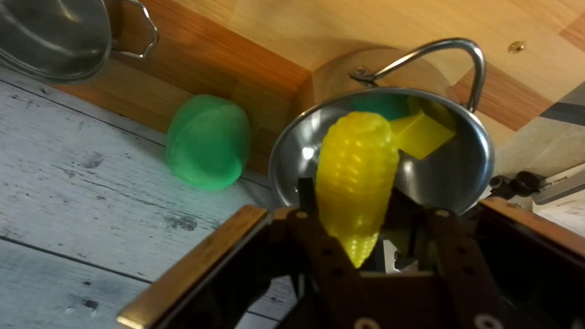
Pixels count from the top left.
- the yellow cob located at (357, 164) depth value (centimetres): 13.8
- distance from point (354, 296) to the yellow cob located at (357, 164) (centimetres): 7.0
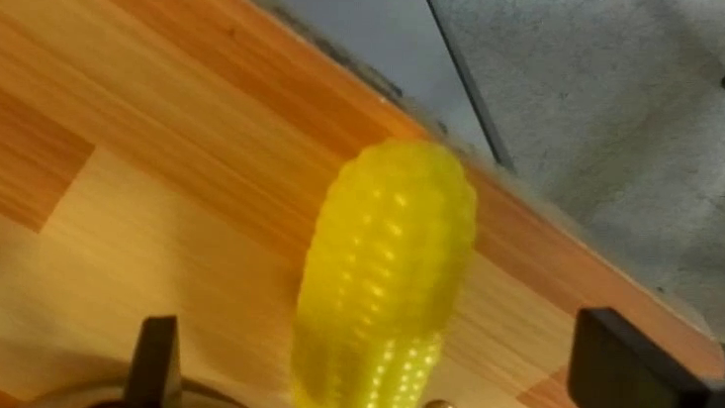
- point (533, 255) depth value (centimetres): 18.1
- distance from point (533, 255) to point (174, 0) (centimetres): 10.1
